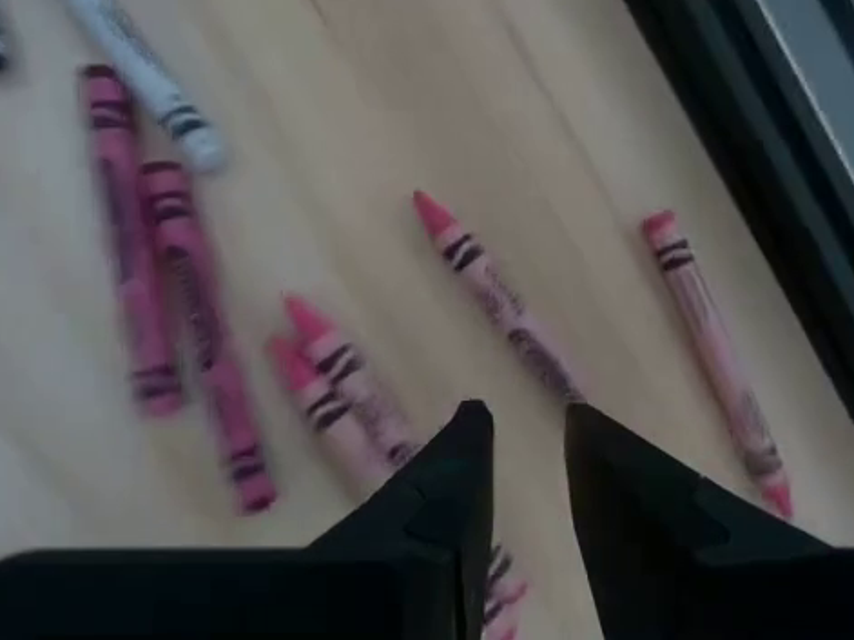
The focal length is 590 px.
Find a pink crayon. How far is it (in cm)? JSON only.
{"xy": [155, 381], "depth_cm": 13.3}
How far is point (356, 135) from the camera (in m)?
0.149
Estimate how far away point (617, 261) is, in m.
0.160
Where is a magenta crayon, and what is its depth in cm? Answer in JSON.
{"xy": [184, 247], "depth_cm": 13.5}
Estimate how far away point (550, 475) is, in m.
0.153
